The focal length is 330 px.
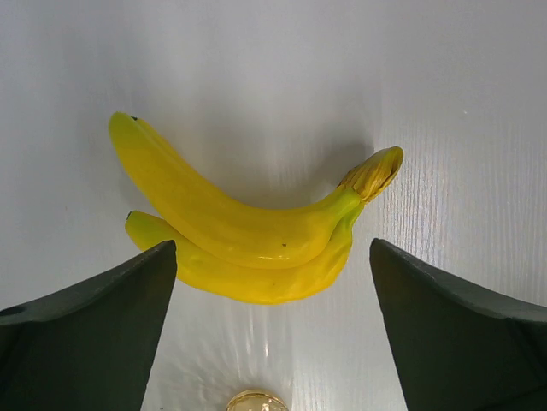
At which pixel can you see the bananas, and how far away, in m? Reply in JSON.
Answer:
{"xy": [248, 223], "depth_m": 0.201}

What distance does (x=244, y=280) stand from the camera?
0.22 m

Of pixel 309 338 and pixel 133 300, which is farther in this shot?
pixel 309 338

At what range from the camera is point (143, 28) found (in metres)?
0.24

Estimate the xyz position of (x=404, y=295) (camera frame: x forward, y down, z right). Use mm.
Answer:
(110, 29, 42)

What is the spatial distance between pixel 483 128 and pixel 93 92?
0.30 meters

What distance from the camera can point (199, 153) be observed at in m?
0.26

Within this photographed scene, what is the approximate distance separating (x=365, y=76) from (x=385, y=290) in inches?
6.85

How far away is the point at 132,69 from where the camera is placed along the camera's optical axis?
0.805 feet

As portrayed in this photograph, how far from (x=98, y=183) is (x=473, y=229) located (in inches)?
11.84

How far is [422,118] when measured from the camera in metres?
0.25

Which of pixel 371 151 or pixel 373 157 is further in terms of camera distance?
pixel 371 151

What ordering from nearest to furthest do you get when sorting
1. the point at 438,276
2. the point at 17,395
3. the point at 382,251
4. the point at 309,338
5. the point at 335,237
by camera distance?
the point at 17,395 < the point at 438,276 < the point at 382,251 < the point at 335,237 < the point at 309,338

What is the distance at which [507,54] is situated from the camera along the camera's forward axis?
0.24m

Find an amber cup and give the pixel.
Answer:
(256, 401)

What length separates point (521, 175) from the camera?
0.26 meters

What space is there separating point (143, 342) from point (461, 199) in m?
0.25

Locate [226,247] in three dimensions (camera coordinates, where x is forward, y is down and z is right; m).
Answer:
(0.199, 0.024, -0.030)

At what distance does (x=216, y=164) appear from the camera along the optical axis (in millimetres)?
258
